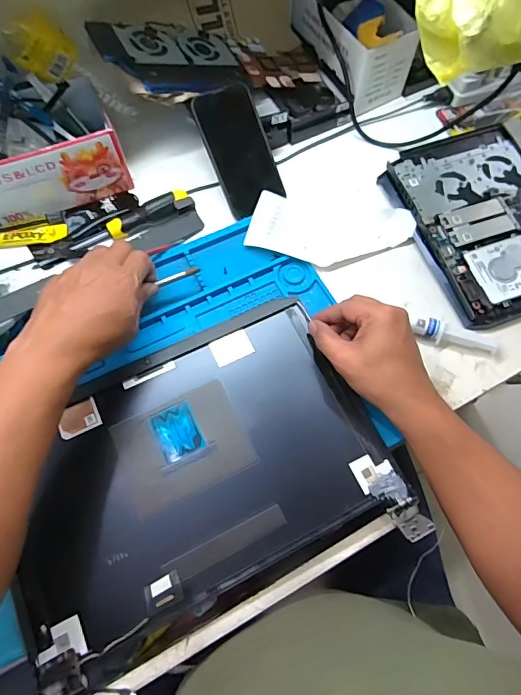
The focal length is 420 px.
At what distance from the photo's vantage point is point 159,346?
469 millimetres

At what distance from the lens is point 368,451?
1.394 ft

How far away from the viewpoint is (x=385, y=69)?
0.564 m

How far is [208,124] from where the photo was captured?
0.502 m

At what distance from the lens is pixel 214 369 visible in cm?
45.8

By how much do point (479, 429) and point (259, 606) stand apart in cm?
98.5

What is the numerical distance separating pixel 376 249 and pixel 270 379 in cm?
21.9

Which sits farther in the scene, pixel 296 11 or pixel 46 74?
pixel 296 11

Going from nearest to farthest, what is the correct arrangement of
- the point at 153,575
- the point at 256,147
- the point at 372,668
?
the point at 372,668, the point at 153,575, the point at 256,147

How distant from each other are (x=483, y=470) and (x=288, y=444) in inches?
7.04

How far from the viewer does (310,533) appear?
40.0 cm

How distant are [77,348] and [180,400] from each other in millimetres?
121

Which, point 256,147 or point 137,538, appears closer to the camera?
point 137,538

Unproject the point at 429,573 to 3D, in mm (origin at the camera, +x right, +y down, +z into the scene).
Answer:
(232, 308, 575)

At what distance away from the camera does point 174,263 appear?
0.513 m

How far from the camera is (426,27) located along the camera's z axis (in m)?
0.358

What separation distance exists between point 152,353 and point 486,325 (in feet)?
1.233

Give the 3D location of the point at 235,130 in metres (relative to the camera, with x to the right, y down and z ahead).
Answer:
(-0.031, -0.264, 0.512)

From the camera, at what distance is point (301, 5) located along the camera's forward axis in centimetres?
59.9

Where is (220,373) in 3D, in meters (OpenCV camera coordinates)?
(-0.043, 0.027, 0.457)

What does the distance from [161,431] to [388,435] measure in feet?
0.757

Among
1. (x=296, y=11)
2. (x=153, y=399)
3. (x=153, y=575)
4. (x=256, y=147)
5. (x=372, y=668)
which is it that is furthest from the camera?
(x=296, y=11)
